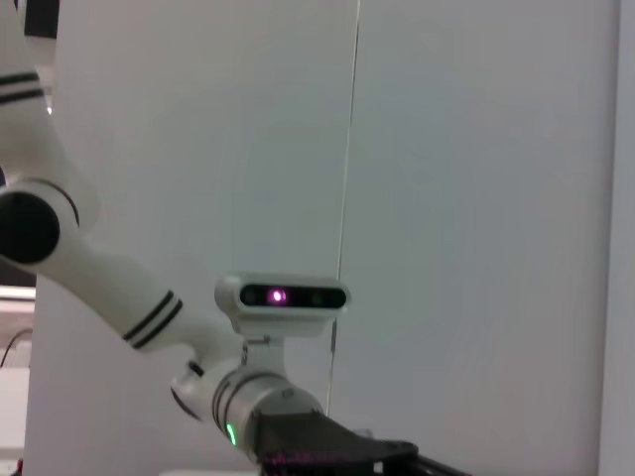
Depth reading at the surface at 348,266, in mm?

834 mm

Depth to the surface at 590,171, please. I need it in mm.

886 mm

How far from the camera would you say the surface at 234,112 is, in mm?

810 mm

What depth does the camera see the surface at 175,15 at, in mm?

801 mm

